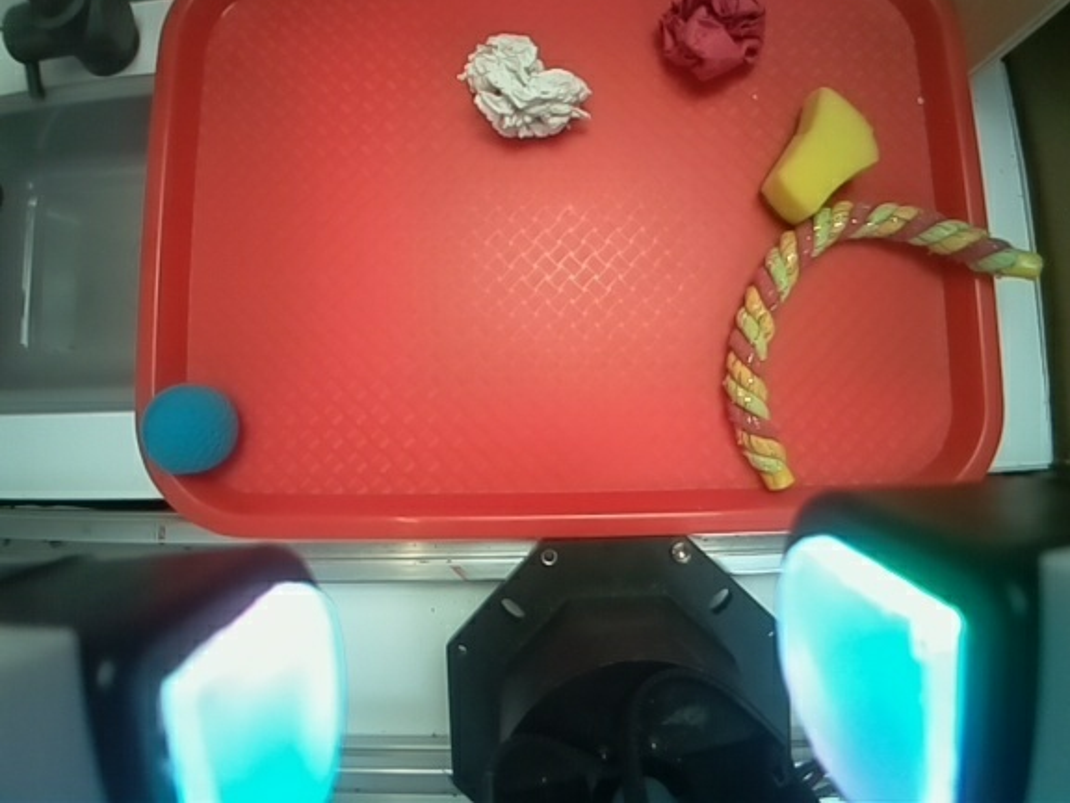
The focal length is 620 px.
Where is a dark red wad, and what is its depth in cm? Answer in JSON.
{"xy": [710, 23], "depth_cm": 27.4}
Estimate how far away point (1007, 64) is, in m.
0.313
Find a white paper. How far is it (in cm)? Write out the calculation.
Position in the image: (524, 88)
Edge pixels: (471, 52), (566, 127)
Size in pixels = sqrt((566 - 471)^2 + (127 - 52)^2) = 121 px
Physical size ≈ 5.9 cm
Distance from the camera = focal length * physical size / size in pixels = 620 * 5.9 / 121 = 30.2 cm
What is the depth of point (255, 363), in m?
0.287
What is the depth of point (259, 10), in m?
0.301
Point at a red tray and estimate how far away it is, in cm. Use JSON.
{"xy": [560, 450], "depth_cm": 28.7}
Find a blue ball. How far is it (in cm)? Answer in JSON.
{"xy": [192, 430], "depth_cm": 26.4}
